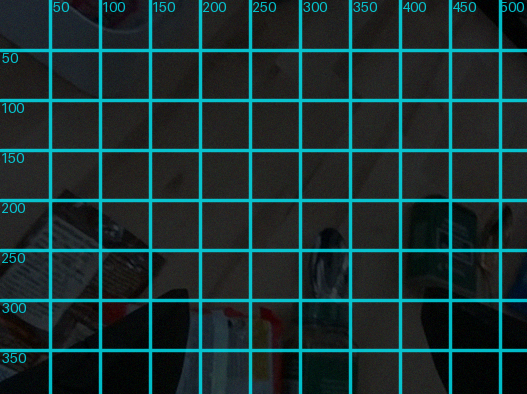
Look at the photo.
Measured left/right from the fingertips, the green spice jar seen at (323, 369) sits 1 inch right.
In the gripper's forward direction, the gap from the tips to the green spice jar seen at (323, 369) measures 5 inches.
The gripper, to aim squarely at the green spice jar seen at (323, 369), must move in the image down.
